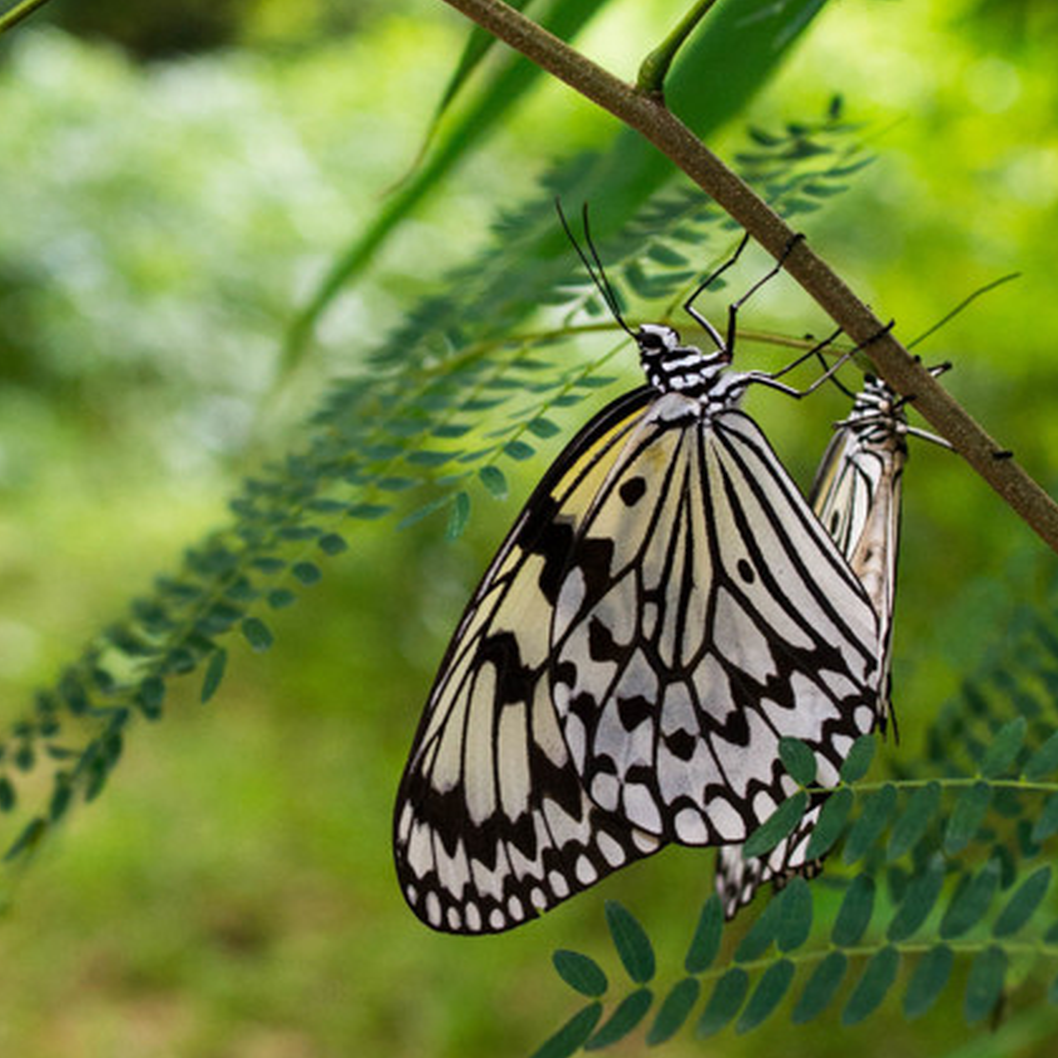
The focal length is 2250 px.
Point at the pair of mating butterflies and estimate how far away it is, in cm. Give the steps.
Location: (653, 648)
Endpoints: (442, 928), (870, 381)
Span in pixels = √((870 - 442)² + (928 - 381)²) = 695 px
Real span ≈ 8.0 cm
Distance from the camera = focal length · real span / span in pixels = 2250 · 8.0 / 695 = 25.9 cm
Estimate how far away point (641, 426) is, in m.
0.26
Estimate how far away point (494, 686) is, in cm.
26.7
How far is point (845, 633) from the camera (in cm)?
25.2
